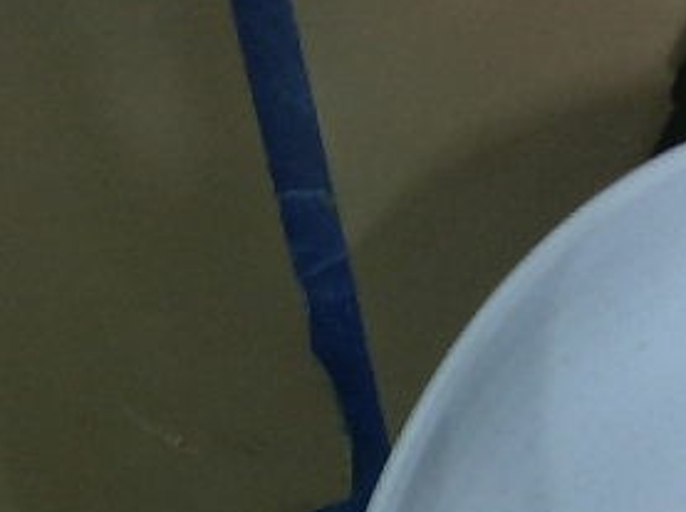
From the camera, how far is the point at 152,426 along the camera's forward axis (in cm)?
18.9

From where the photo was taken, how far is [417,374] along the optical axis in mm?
202

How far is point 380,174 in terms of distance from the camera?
0.649 ft

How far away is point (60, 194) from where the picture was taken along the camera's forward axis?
0.18 m

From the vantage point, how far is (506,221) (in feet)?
0.67

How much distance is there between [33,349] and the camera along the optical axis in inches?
7.19

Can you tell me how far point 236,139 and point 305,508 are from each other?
0.210 feet

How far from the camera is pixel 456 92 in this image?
0.20 meters

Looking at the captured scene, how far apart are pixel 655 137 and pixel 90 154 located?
0.10m

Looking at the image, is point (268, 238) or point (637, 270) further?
point (268, 238)

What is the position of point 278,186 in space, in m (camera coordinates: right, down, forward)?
(-0.011, -0.011, 0.193)

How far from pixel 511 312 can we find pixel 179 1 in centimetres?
7.6

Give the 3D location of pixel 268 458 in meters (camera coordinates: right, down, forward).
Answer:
(-0.013, 0.035, 0.195)

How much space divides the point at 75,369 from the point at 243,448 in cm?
3.2

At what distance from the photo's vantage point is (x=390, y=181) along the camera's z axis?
0.20 m

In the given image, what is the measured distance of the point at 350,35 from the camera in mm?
195

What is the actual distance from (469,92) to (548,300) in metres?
0.06

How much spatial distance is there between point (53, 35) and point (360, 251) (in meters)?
0.06

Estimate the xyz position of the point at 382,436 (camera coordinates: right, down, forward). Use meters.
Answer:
(0.007, 0.032, 0.201)
